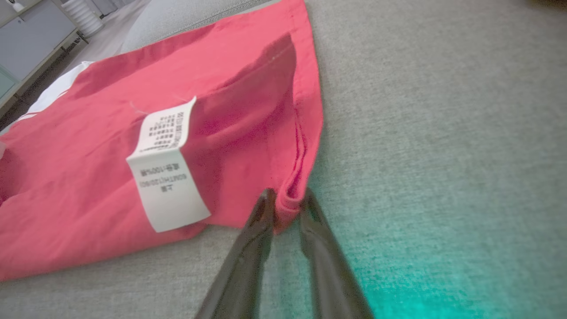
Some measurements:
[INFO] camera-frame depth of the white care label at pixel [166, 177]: 8.9 centimeters
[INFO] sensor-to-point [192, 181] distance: 9.1 centimeters
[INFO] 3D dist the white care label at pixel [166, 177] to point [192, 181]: 1.0 centimeters
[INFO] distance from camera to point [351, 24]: 15.9 centimeters
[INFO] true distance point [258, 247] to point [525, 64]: 15.5 centimeters
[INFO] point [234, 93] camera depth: 10.2 centimeters
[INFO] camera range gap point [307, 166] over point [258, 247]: 2.8 centimeters
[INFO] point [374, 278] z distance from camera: 8.0 centimeters
